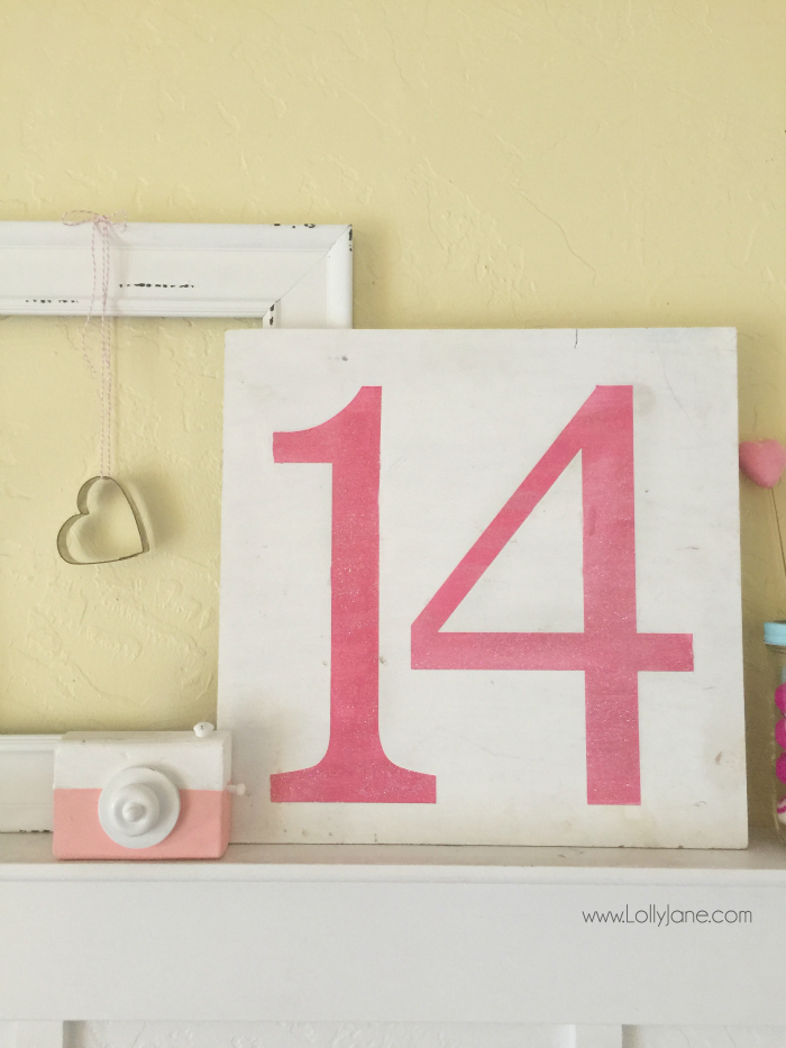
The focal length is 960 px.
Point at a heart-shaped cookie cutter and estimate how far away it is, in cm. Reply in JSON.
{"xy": [87, 513], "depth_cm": 59.2}
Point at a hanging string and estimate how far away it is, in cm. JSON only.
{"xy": [107, 333], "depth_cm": 60.6}
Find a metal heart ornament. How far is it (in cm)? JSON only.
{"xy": [102, 526], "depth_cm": 60.2}
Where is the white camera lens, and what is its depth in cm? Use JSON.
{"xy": [138, 808], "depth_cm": 52.8}
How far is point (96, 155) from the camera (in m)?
0.610
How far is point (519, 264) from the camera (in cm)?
60.8
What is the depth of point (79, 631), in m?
0.601
